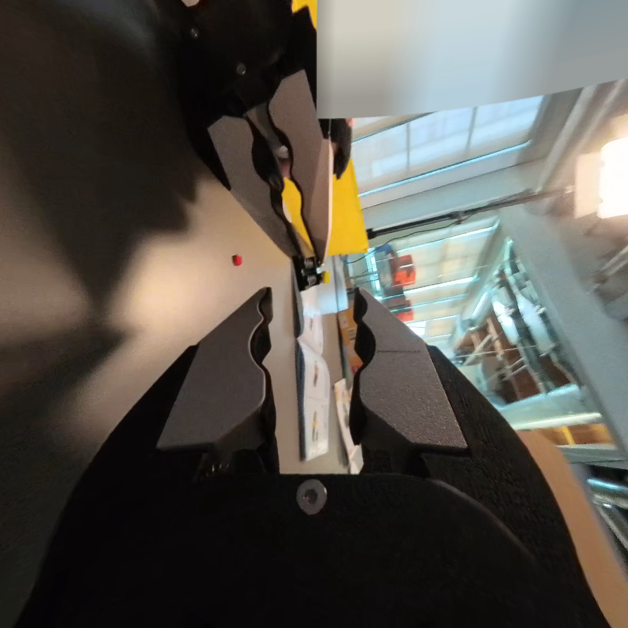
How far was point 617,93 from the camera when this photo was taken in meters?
1.94

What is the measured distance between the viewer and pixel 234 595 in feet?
0.13

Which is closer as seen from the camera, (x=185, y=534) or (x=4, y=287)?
(x=185, y=534)

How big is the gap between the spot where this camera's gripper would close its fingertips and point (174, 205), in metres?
0.10

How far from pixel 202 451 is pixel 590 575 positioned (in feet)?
2.08

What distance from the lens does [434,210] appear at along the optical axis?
10.897ft

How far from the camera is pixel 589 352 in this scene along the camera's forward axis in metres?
2.35

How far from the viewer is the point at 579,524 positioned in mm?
415

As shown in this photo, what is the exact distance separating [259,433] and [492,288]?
213.79 inches

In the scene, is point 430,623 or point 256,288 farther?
point 256,288

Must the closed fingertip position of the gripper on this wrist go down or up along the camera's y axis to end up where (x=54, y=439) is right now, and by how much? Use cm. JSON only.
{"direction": "down", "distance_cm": 5.5}

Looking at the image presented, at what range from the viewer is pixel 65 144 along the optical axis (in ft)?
0.35

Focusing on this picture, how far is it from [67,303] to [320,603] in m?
0.12

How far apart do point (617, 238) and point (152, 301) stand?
3872 millimetres

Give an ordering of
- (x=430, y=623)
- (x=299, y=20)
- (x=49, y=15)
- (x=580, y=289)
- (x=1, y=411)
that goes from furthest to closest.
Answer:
(x=580, y=289), (x=299, y=20), (x=49, y=15), (x=1, y=411), (x=430, y=623)

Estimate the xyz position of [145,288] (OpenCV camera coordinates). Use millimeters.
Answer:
(-84, -13, 132)

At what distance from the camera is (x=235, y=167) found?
15.2 centimetres

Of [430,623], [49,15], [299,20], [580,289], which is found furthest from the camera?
[580,289]

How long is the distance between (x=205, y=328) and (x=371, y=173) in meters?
3.74

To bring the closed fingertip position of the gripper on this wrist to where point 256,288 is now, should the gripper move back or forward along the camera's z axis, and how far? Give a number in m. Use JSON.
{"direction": "forward", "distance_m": 0.095}

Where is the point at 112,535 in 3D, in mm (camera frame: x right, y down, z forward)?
(-37, 41, 48)

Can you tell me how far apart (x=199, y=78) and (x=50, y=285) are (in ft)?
0.47

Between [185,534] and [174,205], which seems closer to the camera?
[185,534]

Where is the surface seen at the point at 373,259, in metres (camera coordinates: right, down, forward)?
(0.974, -0.888, 4.322)

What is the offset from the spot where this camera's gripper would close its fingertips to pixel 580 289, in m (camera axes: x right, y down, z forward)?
(2.597, -0.221, 2.415)

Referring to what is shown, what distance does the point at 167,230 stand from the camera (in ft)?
0.50

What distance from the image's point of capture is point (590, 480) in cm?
256.8
